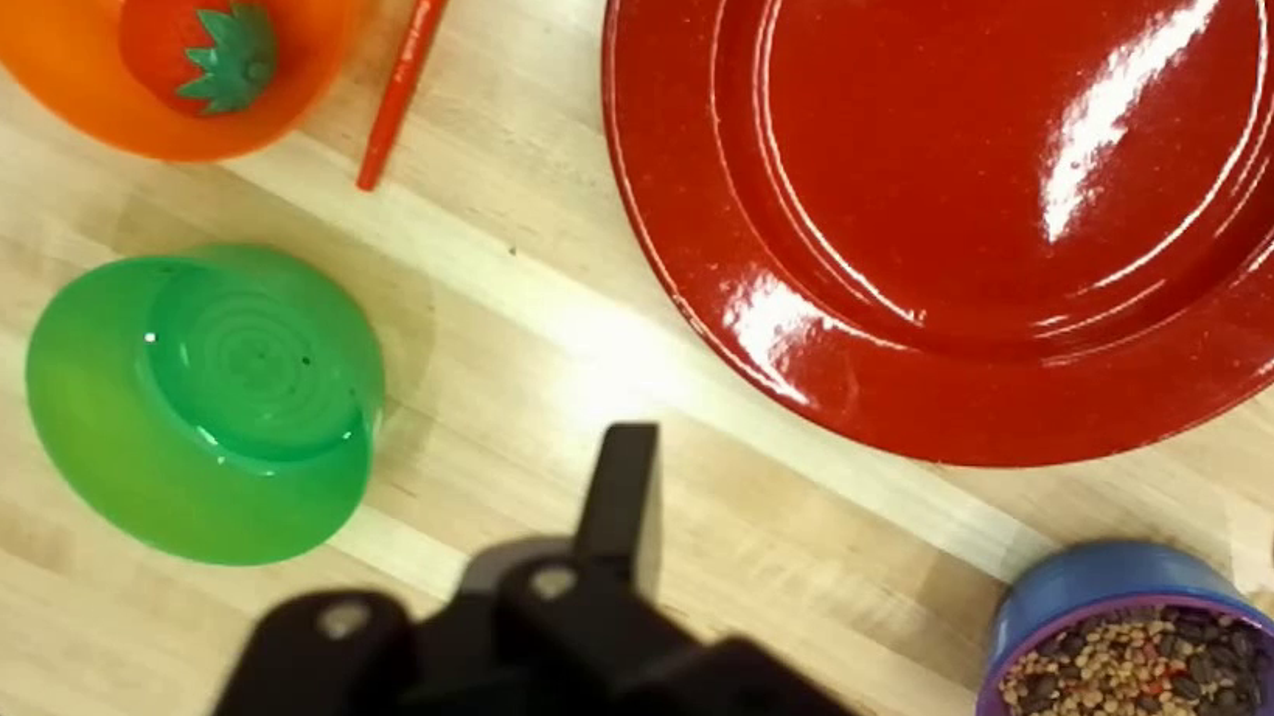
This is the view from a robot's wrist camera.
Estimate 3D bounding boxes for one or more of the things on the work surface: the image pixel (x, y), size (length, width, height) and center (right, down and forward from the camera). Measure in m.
- green bowl: [216, 404], [0.115, 0.114, 0.043], [-0.149, 0.012, 0.434] m

